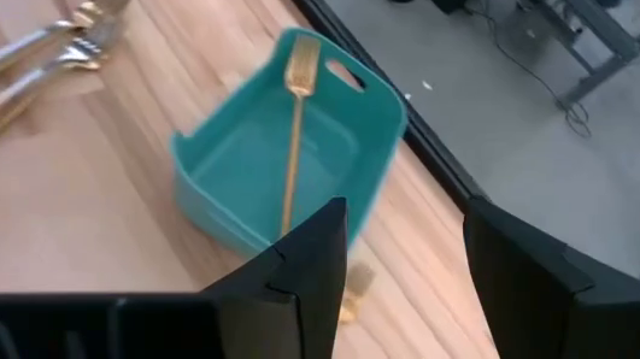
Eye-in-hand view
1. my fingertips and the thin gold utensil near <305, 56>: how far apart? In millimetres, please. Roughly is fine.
304
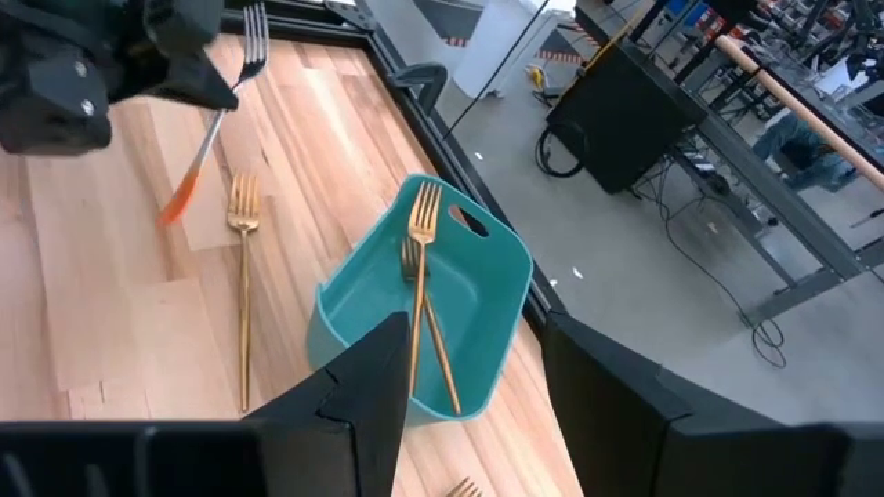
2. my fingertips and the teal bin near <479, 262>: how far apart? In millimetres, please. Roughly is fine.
349
